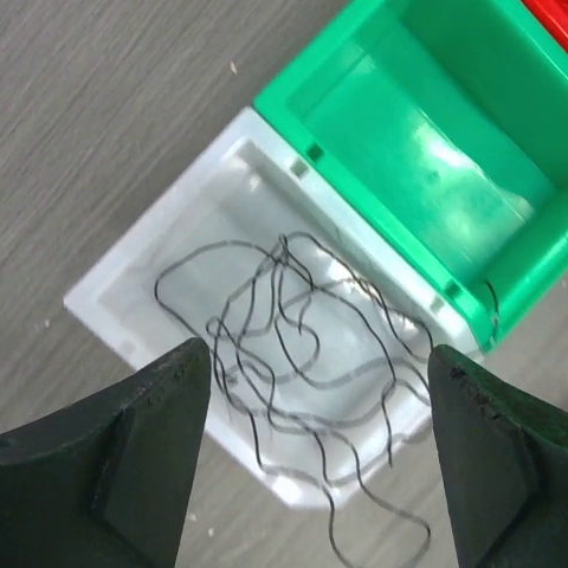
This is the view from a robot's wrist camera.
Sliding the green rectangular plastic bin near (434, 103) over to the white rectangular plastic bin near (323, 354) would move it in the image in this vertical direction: down.
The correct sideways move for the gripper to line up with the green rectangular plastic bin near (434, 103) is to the right.
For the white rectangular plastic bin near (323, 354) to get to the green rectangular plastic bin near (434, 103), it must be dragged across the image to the right.
